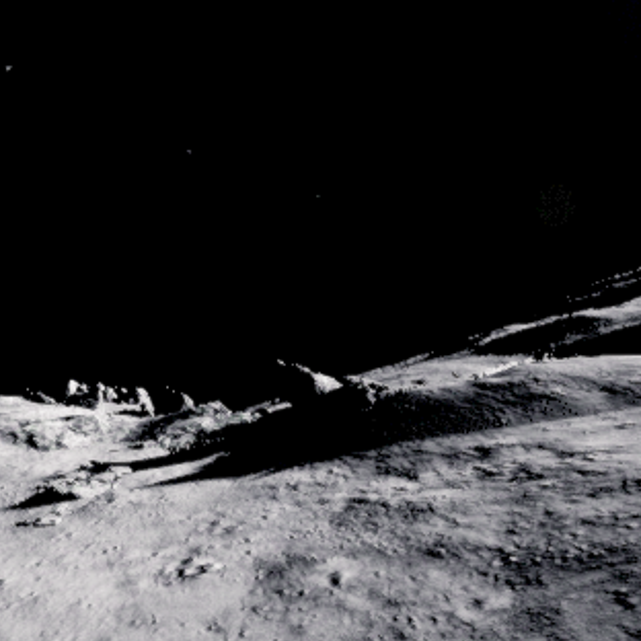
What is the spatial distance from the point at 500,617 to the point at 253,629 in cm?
536

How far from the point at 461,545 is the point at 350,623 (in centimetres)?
404

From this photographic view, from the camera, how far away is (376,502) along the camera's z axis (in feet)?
75.0

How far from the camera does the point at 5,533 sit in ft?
84.3

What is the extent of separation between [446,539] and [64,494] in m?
19.2

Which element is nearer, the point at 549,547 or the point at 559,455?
the point at 549,547

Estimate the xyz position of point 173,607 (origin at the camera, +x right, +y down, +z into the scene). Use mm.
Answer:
(-3365, 6893, 16329)

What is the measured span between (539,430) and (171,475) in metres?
17.7

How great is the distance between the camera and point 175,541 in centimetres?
2217

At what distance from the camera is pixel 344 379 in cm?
3694

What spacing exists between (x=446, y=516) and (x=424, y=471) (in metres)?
6.89

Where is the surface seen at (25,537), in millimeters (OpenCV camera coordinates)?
(-9995, 7656, 24858)

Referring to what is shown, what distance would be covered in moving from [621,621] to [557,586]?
219 centimetres

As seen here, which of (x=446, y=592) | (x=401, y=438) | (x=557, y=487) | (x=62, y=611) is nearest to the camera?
(x=446, y=592)

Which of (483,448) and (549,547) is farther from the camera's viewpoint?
(483,448)

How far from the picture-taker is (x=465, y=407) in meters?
31.9

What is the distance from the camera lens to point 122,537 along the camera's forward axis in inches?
923

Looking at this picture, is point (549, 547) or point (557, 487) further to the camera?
point (557, 487)

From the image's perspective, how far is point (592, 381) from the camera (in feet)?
106

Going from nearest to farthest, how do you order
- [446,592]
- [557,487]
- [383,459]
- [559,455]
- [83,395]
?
[446,592]
[557,487]
[559,455]
[383,459]
[83,395]

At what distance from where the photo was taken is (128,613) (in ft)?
54.2

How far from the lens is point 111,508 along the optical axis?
27911 mm

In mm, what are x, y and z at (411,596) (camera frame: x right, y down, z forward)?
(1985, 5896, 13634)
